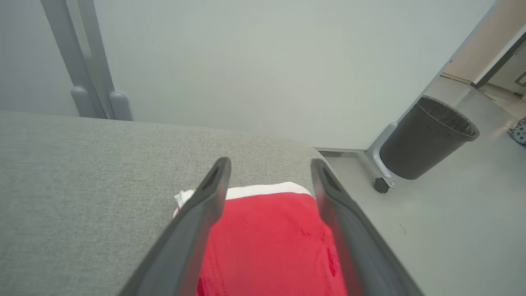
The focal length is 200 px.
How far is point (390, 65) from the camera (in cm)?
61.4
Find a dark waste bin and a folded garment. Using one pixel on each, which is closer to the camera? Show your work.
Dark waste bin: pixel (427, 140), depth ≈ 78.8 cm
Folded garment: pixel (267, 238), depth ≈ 18.6 cm
Compare the depths: 18.6 < 78.8
Answer: folded garment
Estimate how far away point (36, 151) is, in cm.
21.5
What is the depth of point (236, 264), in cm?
15.4
